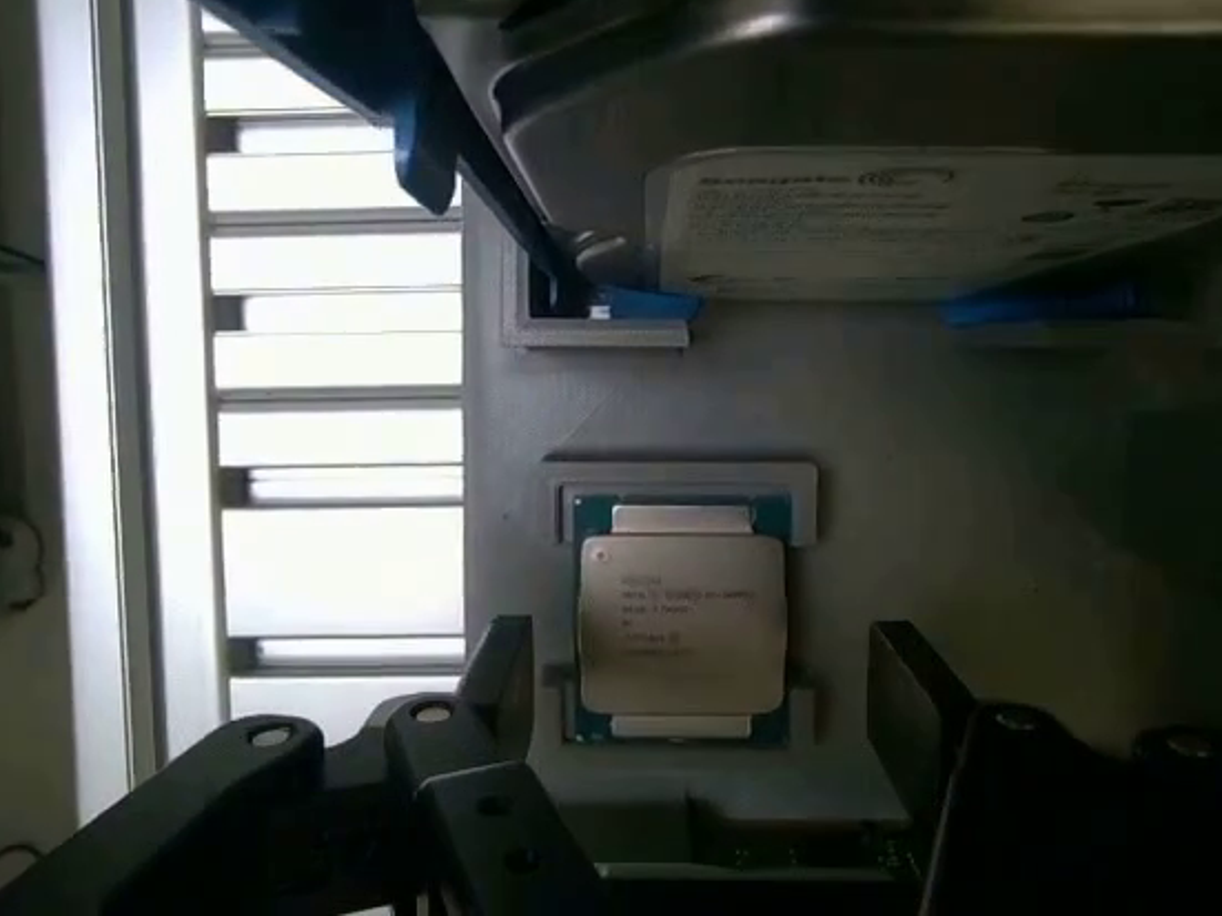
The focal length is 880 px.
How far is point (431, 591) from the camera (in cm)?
20.1
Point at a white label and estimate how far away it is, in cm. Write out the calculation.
Location: (795, 222)
Edges: (664, 224), (1194, 224)
Apparent size = 1194 - 664 = 530 px
Actual size ~ 5.9 cm
Distance = focal length * actual size / apparent size = 880 * 5.9 / 530 = 9.8 cm
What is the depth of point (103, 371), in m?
0.20
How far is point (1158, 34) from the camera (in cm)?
4.7
